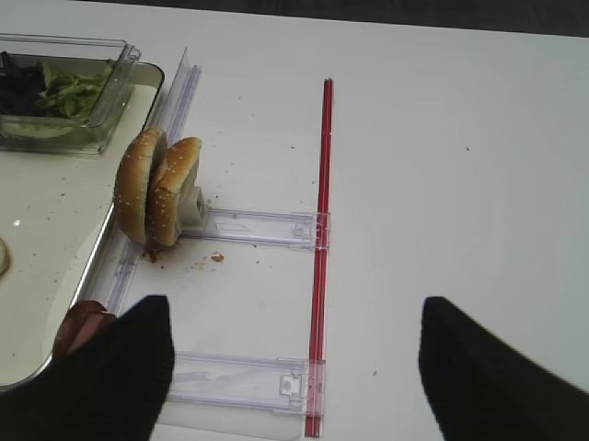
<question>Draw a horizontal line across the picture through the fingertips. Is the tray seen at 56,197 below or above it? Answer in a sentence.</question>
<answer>The tray seen at 56,197 appears above the fingertips in the picture.</answer>
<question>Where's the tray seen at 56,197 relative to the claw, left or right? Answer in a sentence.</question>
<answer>To bring the tool in line with the tray seen at 56,197, nudge it left.</answer>
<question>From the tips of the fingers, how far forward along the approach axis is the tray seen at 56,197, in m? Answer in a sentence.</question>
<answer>Projected onto the approach axis, the distance from the fingertips to the tray seen at 56,197 comes to 0.300 m.</answer>
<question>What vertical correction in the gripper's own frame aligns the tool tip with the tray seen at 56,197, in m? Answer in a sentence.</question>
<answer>In gripper coordinates, the vertical correction needed to align with the tray seen at 56,197 is 0.074 m down.</answer>
